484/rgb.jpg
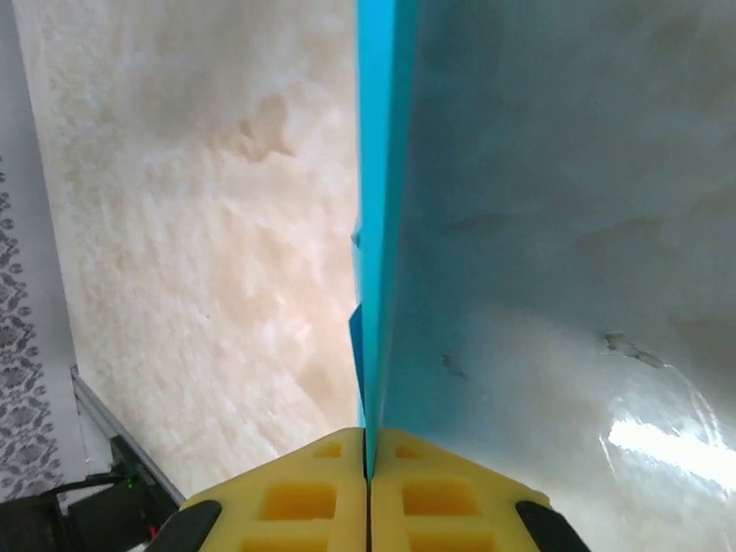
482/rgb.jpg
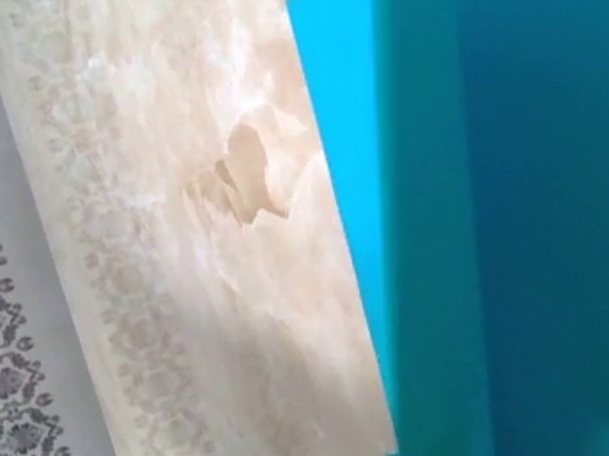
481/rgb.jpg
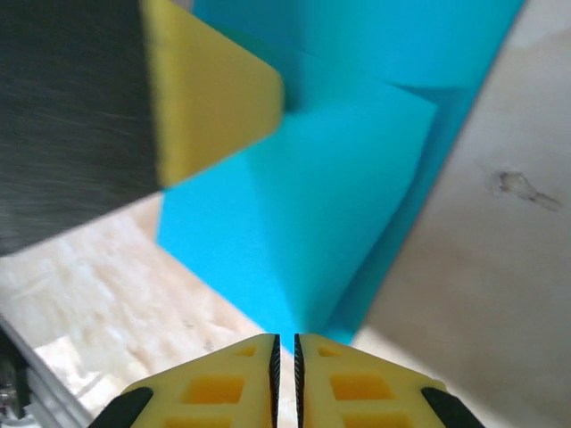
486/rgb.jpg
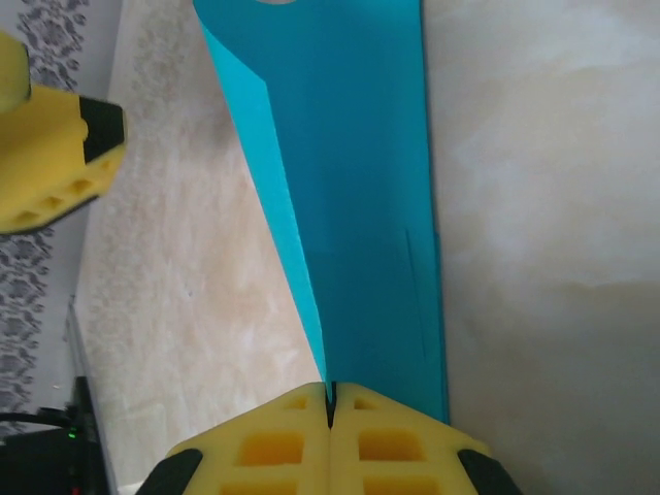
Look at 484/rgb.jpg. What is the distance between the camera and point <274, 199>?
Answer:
8.0 inches
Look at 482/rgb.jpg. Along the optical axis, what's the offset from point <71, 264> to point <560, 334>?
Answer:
-18.3 inches
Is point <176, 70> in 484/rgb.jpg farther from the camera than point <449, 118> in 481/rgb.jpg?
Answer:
Yes
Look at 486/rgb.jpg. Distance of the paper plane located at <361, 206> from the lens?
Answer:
3.9 inches
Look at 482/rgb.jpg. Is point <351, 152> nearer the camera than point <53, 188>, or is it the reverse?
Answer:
Point <351, 152>
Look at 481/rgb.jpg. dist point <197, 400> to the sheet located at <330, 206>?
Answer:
2.3 inches
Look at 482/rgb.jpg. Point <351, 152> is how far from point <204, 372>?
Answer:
7.4 inches
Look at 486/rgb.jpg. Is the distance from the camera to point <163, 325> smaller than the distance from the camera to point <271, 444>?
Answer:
No
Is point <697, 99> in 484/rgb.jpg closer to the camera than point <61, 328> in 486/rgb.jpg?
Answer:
Yes
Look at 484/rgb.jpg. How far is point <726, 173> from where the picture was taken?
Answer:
3.5 inches
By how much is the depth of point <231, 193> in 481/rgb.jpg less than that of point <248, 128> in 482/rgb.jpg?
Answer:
2.6 inches
